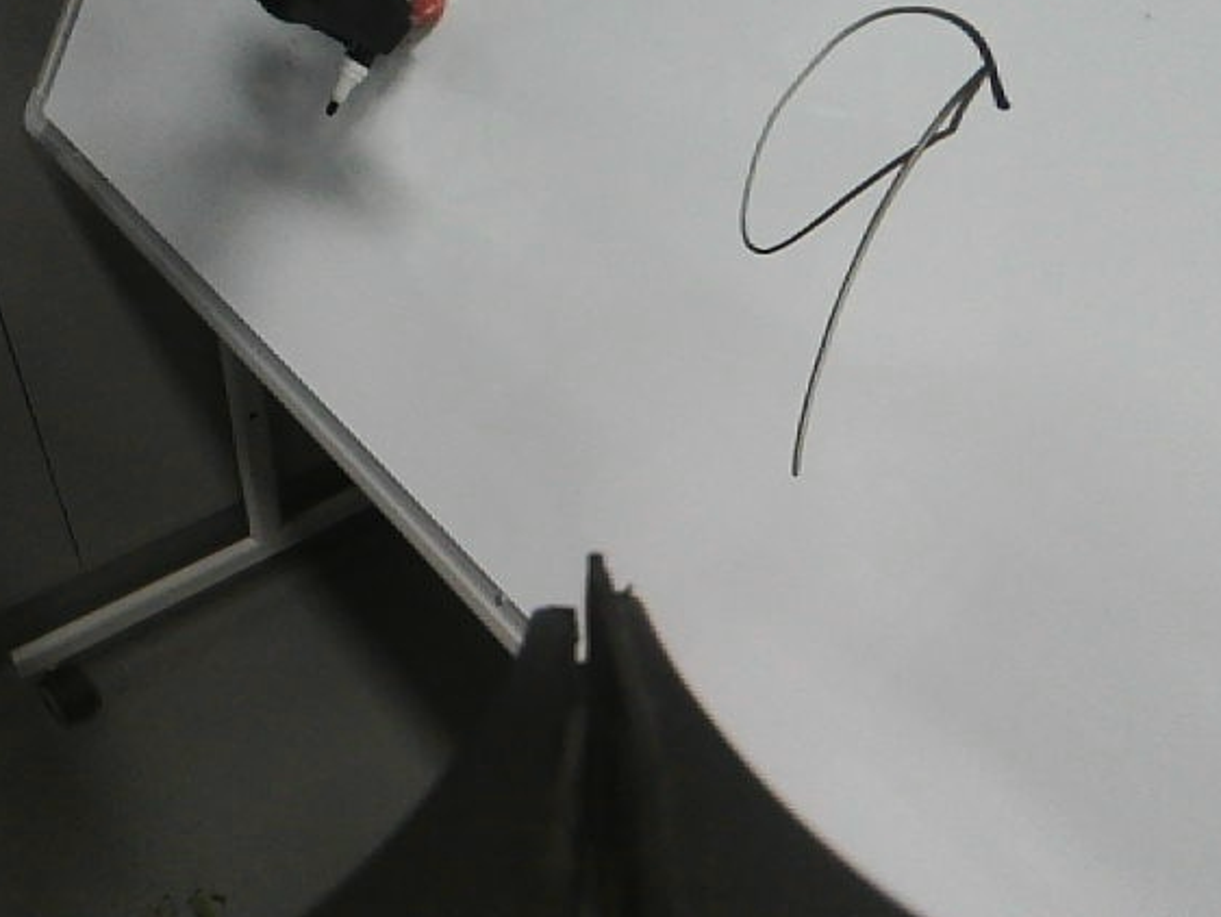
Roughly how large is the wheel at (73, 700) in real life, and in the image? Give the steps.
Actual size: about 6.5 cm
Edge pixels: (57, 668), (83, 720)
Size in pixels = sqrt((83 - 57)^2 + (720 - 668)^2) = 58 px
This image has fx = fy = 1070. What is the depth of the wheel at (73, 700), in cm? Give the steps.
Depth = focal length * actual size / size in pixels = 1070 * 6.5 / 58 = 119.9 cm
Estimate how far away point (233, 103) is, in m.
0.647
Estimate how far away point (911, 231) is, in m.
0.387
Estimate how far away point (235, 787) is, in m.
1.152
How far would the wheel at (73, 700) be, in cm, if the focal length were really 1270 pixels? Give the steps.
Depth = focal length * actual size / size in pixels = 1270 * 6.5 / 58 = 142.3 cm
